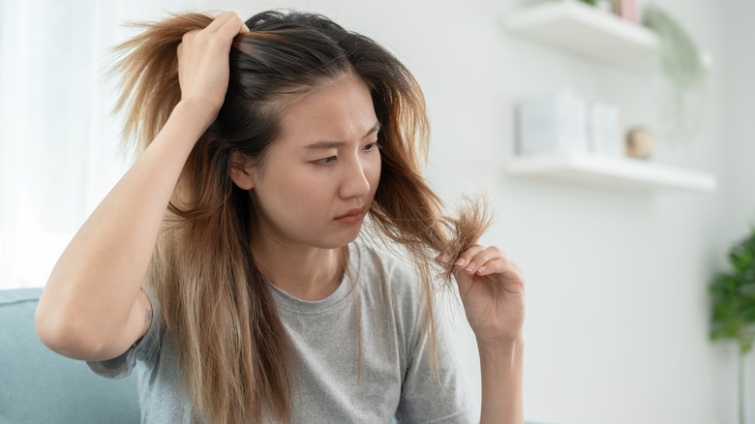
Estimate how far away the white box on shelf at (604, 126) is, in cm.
251.6
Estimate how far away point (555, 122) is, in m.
2.365
